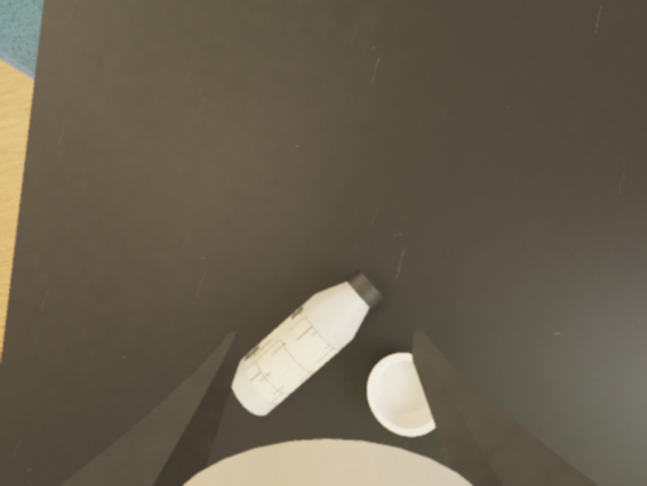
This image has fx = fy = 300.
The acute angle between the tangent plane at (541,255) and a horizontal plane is 0 deg.
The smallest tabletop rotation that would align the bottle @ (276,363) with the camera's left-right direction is 40 deg.
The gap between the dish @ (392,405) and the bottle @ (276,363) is 2.6 centimetres.
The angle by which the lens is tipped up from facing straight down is 16 deg.
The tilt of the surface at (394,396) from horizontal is 0 deg.
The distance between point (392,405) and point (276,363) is 9.8 centimetres.
